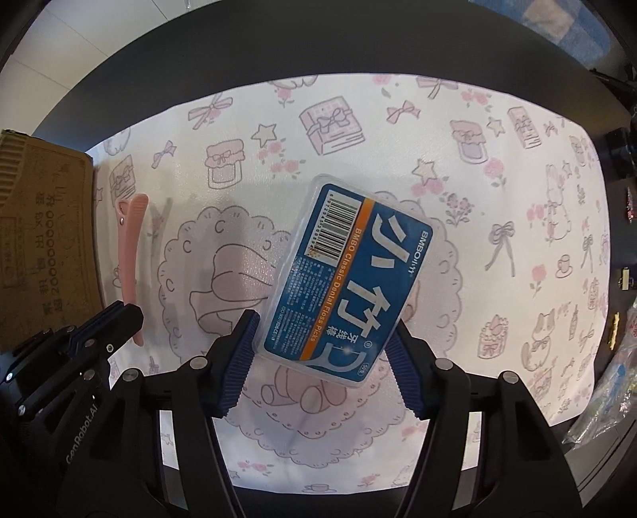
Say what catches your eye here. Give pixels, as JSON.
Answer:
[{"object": "clip", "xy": [131, 255]}]

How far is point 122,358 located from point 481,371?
27.8 centimetres

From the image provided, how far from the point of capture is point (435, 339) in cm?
13.2

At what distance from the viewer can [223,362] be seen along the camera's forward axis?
0.081 metres

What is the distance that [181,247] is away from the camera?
13.9 centimetres

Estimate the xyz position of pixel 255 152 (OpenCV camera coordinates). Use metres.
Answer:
(-0.038, -0.060, 0.135)

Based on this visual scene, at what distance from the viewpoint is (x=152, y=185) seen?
139 millimetres

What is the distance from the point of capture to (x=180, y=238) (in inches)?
5.49

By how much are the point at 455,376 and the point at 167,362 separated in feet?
0.577

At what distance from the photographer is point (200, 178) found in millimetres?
138

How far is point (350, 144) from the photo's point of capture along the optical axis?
133 mm

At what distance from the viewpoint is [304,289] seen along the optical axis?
0.333ft

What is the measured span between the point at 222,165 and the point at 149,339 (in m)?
0.134

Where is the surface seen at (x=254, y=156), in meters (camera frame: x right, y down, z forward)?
(-0.038, -0.057, 0.135)

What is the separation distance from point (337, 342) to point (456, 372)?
0.053 meters
